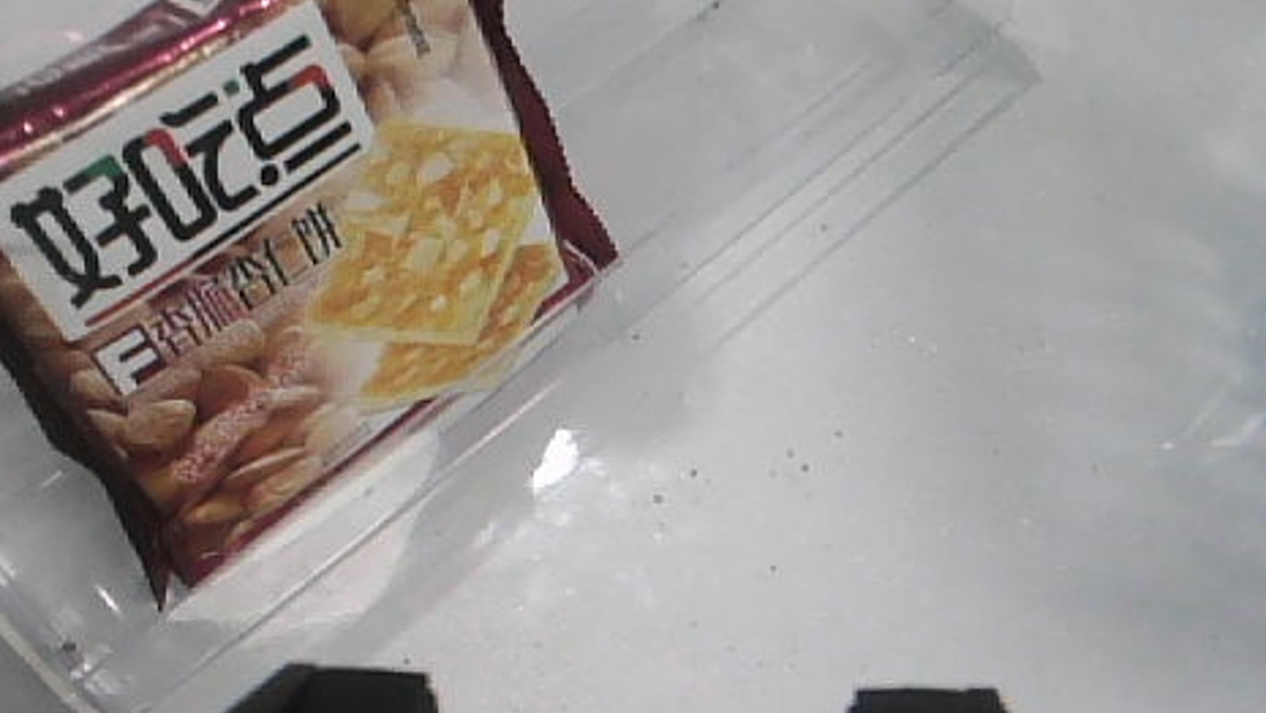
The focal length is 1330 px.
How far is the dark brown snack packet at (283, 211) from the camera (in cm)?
29.9
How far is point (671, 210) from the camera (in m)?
0.407
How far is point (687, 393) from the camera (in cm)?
37.4
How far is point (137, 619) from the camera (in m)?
0.341
